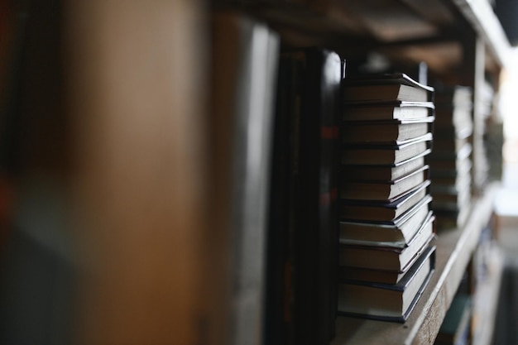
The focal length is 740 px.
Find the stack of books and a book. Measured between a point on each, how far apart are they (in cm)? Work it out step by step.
Stack of books: pixel (386, 198), depth ≈ 103.4 cm
Book: pixel (387, 293), depth ≈ 104.1 cm
Offset in the image plane ≈ 13.4 cm
Depth offset = 104.1 - 103.4 = 0.7 cm
Total distance = √(offset in the image plane² + depth offset²) = √(13.4² + 0.7²) = 13.4 cm
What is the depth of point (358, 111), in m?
1.042
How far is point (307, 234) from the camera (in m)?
0.883
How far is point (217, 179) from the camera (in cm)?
71.6
